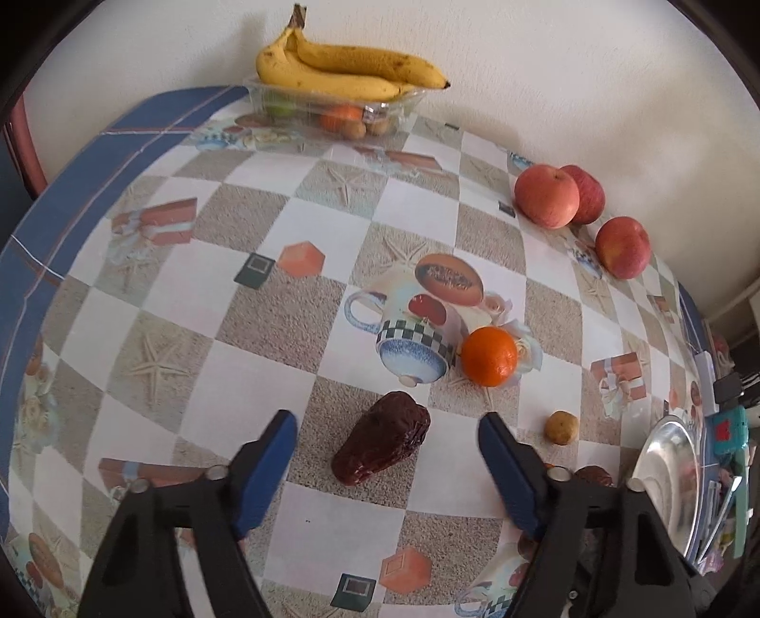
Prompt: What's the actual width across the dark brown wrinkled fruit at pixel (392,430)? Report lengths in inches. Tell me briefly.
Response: Looks like 1.1 inches.

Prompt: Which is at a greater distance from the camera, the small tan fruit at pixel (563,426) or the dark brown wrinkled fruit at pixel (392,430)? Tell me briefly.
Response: The small tan fruit sits farther back.

